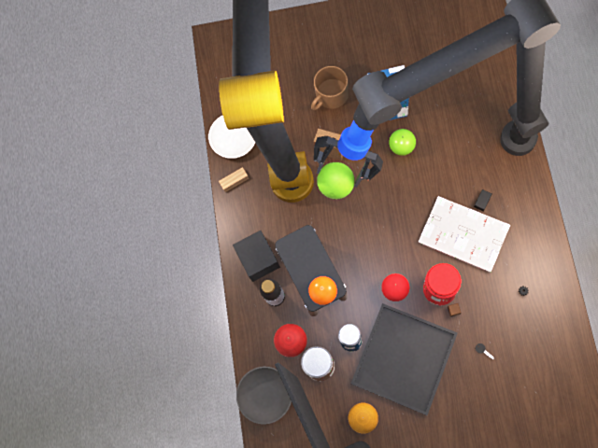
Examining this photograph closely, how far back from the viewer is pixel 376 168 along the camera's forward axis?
1.64 m

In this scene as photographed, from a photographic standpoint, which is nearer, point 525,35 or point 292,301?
point 525,35

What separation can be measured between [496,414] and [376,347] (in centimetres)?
32.7

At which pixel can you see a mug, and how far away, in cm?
[330, 88], 211.3 cm

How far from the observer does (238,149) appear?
6.856 feet

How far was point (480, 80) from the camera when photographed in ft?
6.82

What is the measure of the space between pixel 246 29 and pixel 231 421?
5.561 feet

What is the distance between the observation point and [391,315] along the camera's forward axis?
1927mm

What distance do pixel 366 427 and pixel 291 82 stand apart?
0.95 m

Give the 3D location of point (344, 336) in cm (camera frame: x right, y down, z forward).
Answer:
(10.6, 26.4, 179.4)

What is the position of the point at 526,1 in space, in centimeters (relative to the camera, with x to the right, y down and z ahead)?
(39.7, -38.9, 133.8)

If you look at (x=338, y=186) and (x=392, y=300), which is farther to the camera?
(x=392, y=300)

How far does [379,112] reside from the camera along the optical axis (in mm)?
1446

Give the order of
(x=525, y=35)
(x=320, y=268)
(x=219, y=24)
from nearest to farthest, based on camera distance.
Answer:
(x=525, y=35) → (x=320, y=268) → (x=219, y=24)

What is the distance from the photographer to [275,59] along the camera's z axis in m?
2.16

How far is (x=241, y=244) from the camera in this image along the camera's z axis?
6.406 ft

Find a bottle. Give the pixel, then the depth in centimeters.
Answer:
(272,292), 185.4 centimeters

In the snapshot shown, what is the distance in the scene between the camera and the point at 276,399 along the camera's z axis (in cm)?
189.8

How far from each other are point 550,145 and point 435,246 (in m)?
1.11
